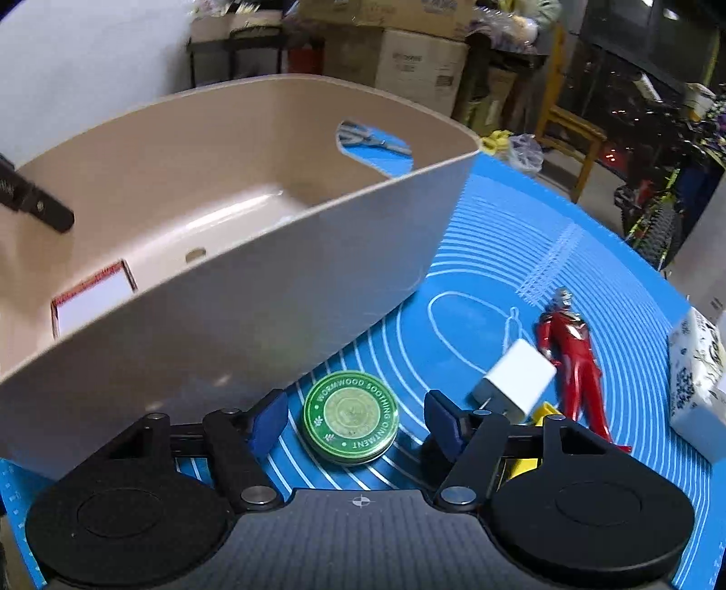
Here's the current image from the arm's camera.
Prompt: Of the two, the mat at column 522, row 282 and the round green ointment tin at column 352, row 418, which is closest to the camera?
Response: Looking at the mat at column 522, row 282 and the round green ointment tin at column 352, row 418, what sits nearer the lens is the round green ointment tin.

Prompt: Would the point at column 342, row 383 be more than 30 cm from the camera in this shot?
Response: No.

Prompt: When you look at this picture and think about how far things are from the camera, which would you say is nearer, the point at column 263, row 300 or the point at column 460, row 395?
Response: The point at column 263, row 300 and the point at column 460, row 395 differ in depth, and the closer of them is the point at column 263, row 300.

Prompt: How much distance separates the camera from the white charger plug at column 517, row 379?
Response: The camera sees the white charger plug at column 517, row 379 at a depth of 19 cm.

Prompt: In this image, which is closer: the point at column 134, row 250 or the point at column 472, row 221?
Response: Looking at the point at column 134, row 250 and the point at column 472, row 221, what sits nearer the lens is the point at column 134, row 250.

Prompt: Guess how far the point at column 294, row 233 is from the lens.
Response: The z-distance from the camera to the point at column 294, row 233 is 10 cm.

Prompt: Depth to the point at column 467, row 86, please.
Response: Relative to the camera, the point at column 467, row 86 sits at a depth of 97 cm.

